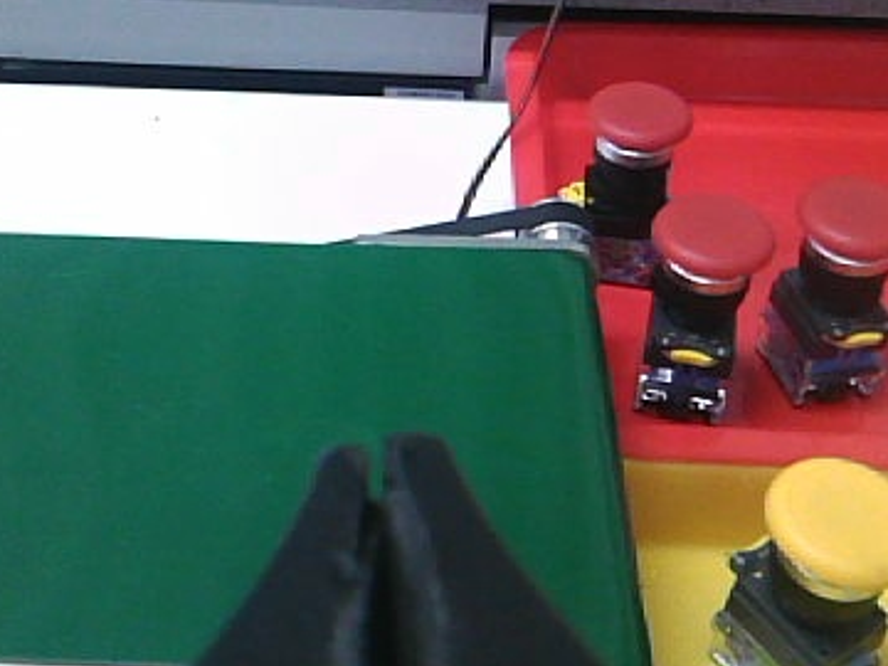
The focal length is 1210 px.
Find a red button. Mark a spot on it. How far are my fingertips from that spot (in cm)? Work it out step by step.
Where the fingertips would meet: at (400, 539), depth ≈ 11.7 cm
Red button: at (709, 235), depth ≈ 38.5 cm
Forward = object depth − fingertip depth = 38.5 − 11.7 = 26.8 cm
Right of the fingertips ≈ 10.5 cm
Down from the fingertips ≈ -2.3 cm
Distance = √(forward² + right² + down²) = √(26.8² + 10.5² + (-2.3)²) = 28.9 cm
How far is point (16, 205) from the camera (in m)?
0.517
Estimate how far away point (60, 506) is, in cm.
31.5
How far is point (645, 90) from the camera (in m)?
0.446
